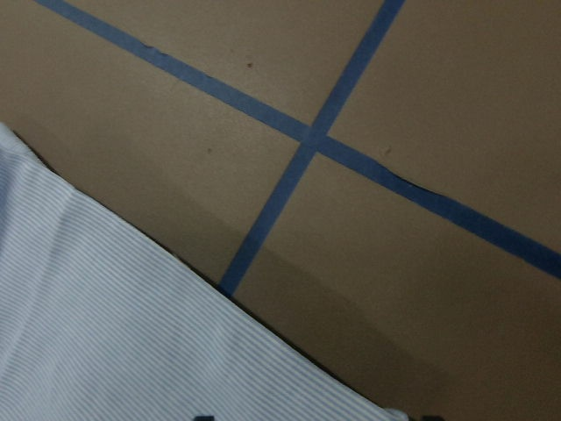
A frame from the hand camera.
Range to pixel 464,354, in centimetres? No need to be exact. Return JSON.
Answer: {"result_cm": 18}
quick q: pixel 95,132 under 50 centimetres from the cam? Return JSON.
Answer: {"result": true}
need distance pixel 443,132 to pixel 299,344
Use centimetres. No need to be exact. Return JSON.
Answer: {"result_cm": 13}
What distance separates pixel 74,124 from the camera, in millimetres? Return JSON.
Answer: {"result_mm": 270}
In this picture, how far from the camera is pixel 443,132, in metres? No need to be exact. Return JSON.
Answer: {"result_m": 0.20}
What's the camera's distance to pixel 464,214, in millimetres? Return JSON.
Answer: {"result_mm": 191}
